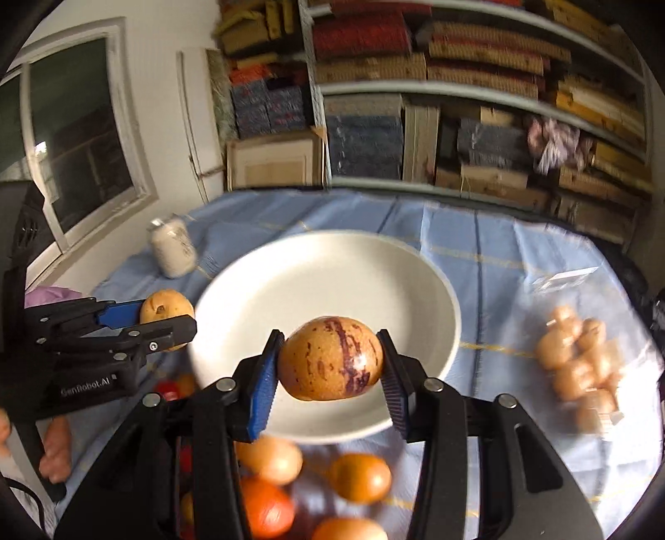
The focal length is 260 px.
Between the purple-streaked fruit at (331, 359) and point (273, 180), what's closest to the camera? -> The purple-streaked fruit at (331, 359)
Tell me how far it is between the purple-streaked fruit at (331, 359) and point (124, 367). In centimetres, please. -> About 9 centimetres
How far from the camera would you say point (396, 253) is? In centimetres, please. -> About 29 centimetres
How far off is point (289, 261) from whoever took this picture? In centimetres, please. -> About 32 centimetres
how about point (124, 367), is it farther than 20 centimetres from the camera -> No
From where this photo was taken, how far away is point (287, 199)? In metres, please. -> About 0.56 metres
